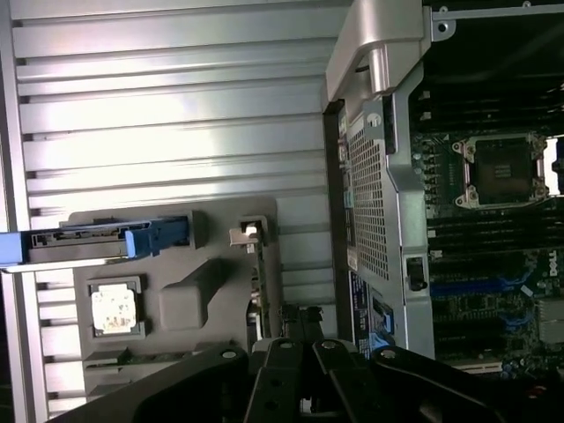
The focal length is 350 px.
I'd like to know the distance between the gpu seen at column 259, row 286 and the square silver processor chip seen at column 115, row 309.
16.5 centimeters
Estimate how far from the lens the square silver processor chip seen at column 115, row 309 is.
34.8 centimeters
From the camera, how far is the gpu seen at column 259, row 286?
28.8 centimeters
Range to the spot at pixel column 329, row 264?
37.2 centimeters
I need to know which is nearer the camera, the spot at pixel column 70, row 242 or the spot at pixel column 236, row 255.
the spot at pixel column 70, row 242
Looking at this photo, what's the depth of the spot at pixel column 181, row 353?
36.1 centimeters
